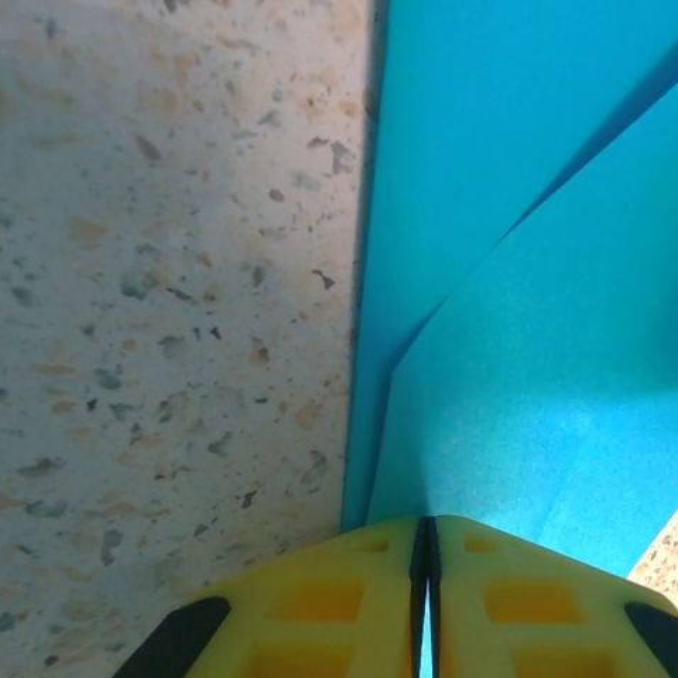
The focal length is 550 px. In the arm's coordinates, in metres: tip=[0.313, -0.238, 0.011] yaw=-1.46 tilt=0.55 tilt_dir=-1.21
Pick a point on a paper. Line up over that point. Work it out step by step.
Paper: pixel (591, 284)
Going straight down, the gripper lands at: (423, 535)
Error right in the picture: about 0.033 m
Error up in the picture: about 0.041 m
Picture right, in the arm's axes = (cos(yaw), sin(yaw)) = (cos(-1.46), sin(-1.46)) = (0.111, -0.994)
Picture up, in the arm's axes = (-sin(yaw), cos(yaw)) = (0.994, 0.111)
Move = error right * picture right + error up * picture up = 0.033 * (0.111, -0.994) + 0.041 * (0.994, 0.111) = (0.044, -0.028) m
Goal = tip + move = (0.313, -0.238) + (0.044, -0.028) = (0.357, -0.266) m
Distance to move = sqrt(0.044^2 + (-0.028)^2) = 0.052 m
Lined up already (within 0.02 m)? 0.052 >= 0.02, so no
